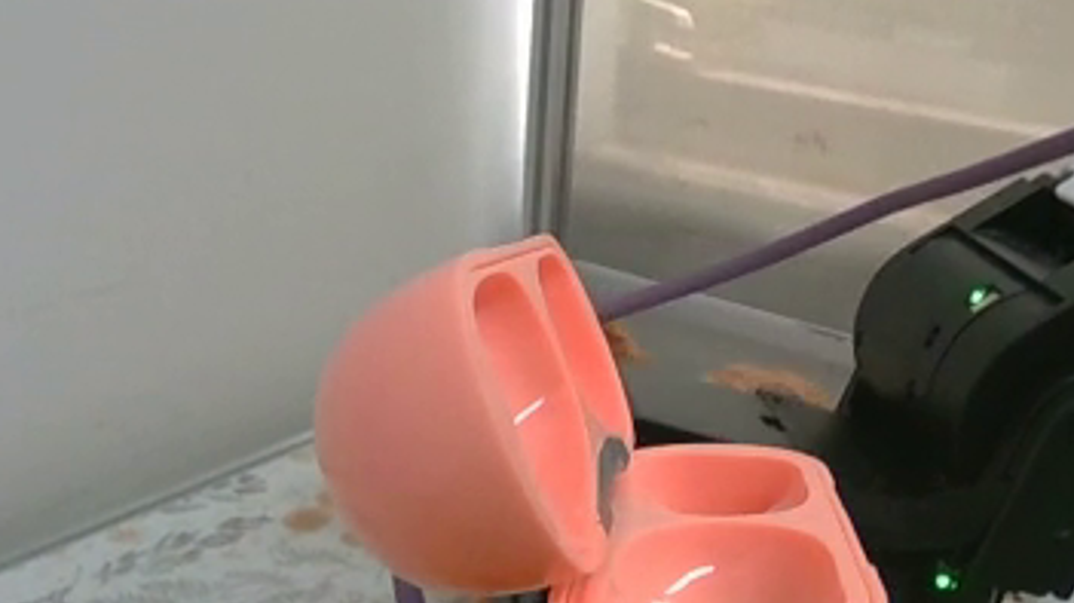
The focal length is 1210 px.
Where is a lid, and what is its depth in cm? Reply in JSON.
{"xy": [472, 426], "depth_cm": 6.8}
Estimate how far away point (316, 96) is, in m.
0.86
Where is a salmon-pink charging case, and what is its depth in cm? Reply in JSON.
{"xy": [717, 595], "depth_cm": 7.6}
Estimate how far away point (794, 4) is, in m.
0.95
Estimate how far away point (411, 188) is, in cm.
96.4
